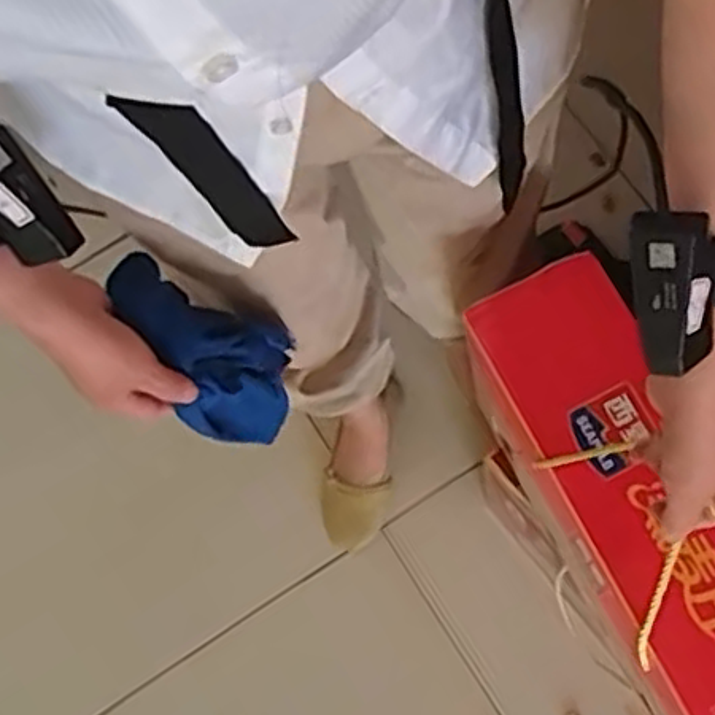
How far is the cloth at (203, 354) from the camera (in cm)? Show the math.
Edges: (111, 310), (289, 404)
Real size: about 15.5 cm
Size in pixels = sqrt((289 - 111)^2 + (404 - 310)^2) = 201 px
Focal length: about 920 px
Depth = focal length * real size / size in pixels = 920 * 15.5 / 201 = 70.9 cm
